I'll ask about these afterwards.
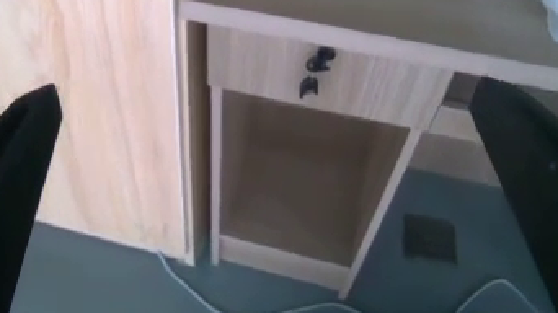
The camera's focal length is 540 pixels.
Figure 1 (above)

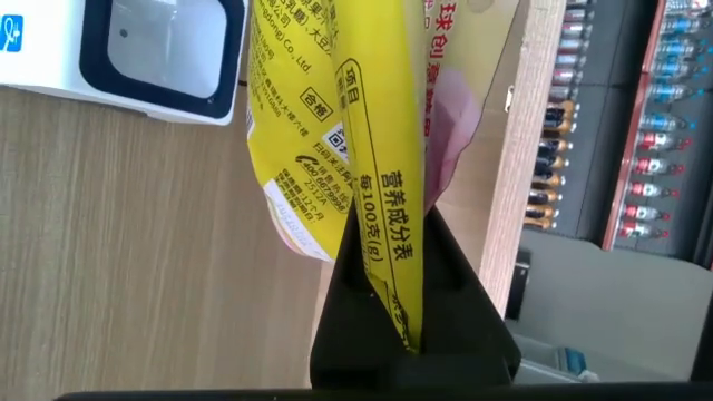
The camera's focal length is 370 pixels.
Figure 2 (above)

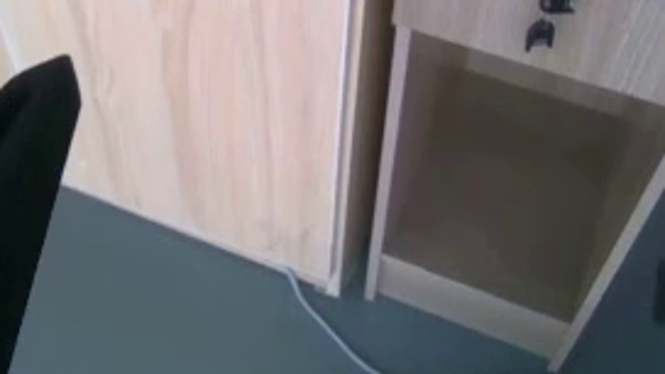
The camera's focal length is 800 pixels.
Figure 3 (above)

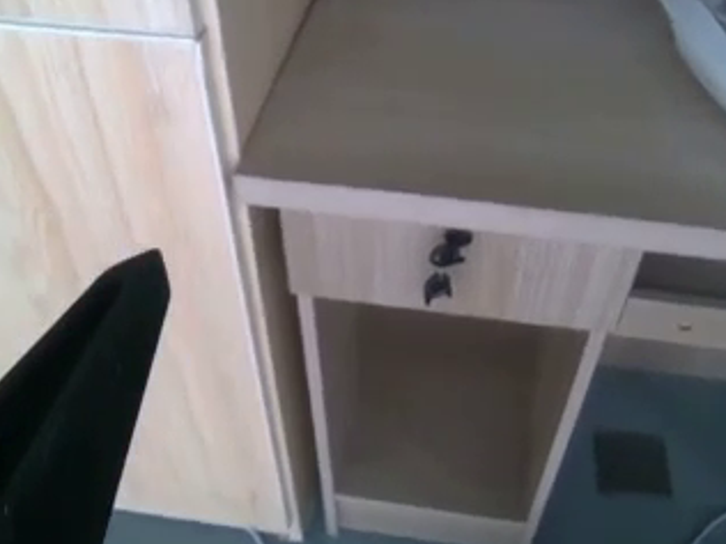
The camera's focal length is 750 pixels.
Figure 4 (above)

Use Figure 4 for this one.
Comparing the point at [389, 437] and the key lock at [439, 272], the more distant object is the point at [389, 437].
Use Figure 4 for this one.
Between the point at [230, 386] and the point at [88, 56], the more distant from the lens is the point at [230, 386].
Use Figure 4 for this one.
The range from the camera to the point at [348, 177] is 525 mm.
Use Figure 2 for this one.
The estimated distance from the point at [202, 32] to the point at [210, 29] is 6 mm.
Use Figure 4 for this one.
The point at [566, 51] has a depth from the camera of 629 mm.
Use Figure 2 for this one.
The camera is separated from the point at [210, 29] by 249 mm.
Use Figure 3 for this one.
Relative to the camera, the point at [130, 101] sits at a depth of 854 mm.
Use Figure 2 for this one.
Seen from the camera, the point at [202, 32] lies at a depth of 247 mm.
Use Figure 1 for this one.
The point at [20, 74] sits 659 mm from the camera.
